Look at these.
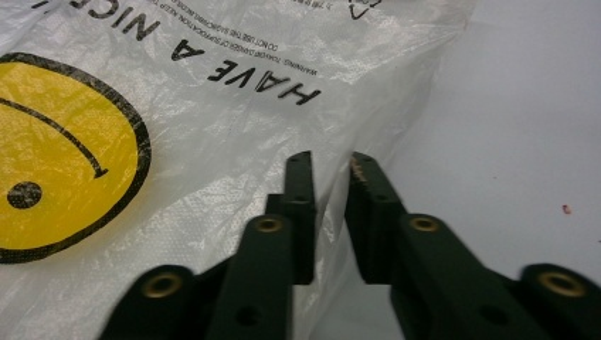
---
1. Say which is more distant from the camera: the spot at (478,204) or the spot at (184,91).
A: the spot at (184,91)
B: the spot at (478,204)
A
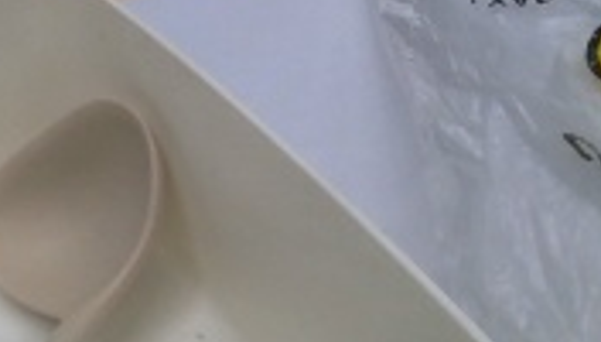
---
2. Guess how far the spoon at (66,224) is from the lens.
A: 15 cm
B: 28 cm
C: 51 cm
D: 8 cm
B
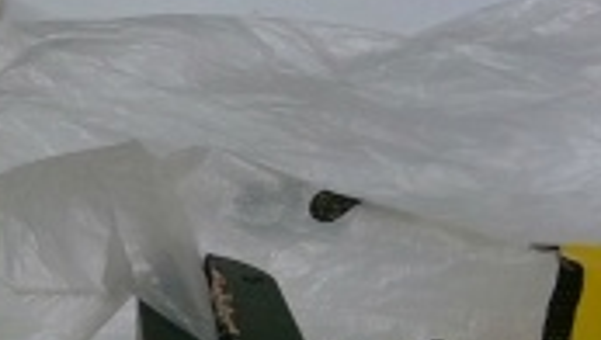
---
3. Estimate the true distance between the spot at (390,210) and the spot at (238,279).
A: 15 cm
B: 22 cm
A
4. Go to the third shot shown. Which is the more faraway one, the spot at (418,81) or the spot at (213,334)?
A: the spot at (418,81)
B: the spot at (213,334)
A
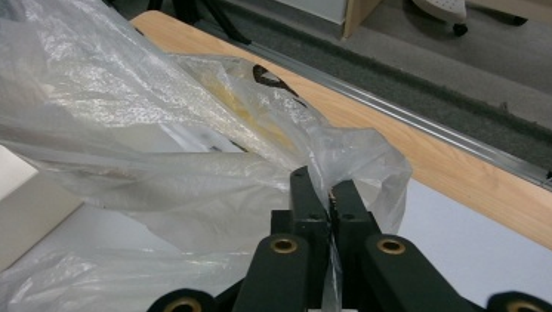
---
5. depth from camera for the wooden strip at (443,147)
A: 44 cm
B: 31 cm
A
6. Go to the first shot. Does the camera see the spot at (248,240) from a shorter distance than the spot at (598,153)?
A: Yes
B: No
A
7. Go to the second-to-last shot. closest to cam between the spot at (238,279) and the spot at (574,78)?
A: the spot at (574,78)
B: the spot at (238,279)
B
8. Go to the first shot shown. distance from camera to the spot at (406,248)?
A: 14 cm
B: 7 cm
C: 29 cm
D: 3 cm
B
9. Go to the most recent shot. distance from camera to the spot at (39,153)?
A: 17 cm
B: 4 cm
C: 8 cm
A
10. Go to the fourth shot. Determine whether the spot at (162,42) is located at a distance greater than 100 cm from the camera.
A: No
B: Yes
A
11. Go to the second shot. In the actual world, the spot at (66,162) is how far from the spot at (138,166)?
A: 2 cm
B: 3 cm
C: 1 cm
B
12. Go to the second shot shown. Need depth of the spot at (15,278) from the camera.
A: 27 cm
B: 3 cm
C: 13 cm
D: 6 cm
A
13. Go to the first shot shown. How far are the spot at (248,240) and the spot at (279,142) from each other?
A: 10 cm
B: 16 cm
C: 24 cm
A
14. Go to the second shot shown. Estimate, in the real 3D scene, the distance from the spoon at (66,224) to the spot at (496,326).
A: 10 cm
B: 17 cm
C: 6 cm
B
